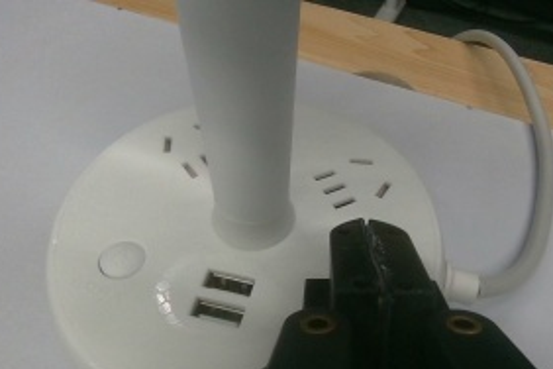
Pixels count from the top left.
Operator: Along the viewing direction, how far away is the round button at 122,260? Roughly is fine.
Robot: 0.12 m
